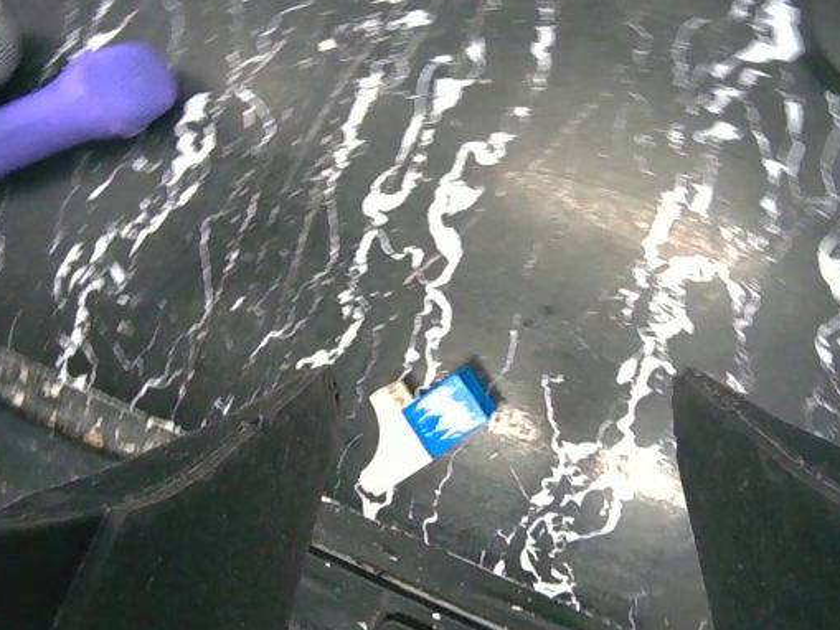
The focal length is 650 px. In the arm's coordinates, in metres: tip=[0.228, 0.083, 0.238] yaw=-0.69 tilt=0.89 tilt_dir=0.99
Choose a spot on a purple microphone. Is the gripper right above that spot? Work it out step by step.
Purple microphone: pixel (109, 93)
Spot straight below the gripper: (556, 339)
Offset right in the image ≈ -0.248 m
Offset up in the image ≈ 0.137 m
Image right, in the arm's axes = (cos(yaw), sin(yaw)) = (cos(-0.69), sin(-0.69)) = (0.771, -0.637)
Image up, in the arm's axes = (-sin(yaw), cos(yaw)) = (0.637, 0.771)
Move = offset right · image right + offset up · image up = -0.248 · (0.771, -0.637) + 0.137 · (0.637, 0.771) = (-0.104, 0.264) m
Target = tip + move = (0.228, 0.083) + (-0.104, 0.264) = (0.124, 0.347) m
Length of the move = √((-0.104)² + 0.264²) = 0.284 m
Lined up (within 0.02 m)? 0.284 ≥ 0.02, so no
